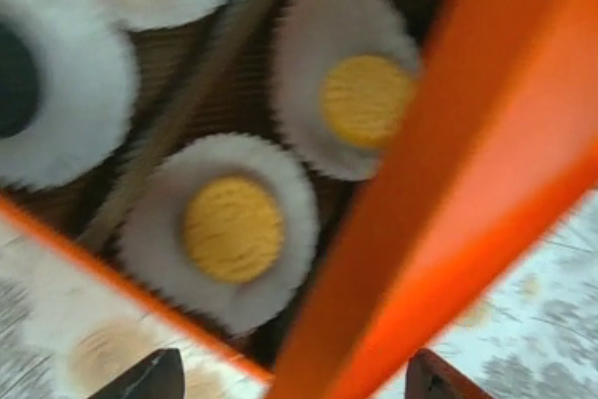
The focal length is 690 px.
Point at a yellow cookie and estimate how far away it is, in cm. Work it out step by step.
Location: (235, 221)
Endpoints: (196, 193), (269, 266)
Apparent size = sqrt((269 - 196)^2 + (266 - 193)^2) = 103 px
Physical size: about 4.7 cm
Distance = focal length * physical size / apparent size = 690 * 4.7 / 103 = 31.5 cm
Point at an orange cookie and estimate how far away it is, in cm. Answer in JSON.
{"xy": [370, 85], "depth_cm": 33.2}
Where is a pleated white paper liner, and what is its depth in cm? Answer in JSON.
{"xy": [37, 160], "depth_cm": 27.6}
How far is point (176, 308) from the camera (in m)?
0.294
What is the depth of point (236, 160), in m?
0.310
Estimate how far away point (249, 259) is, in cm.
31.9
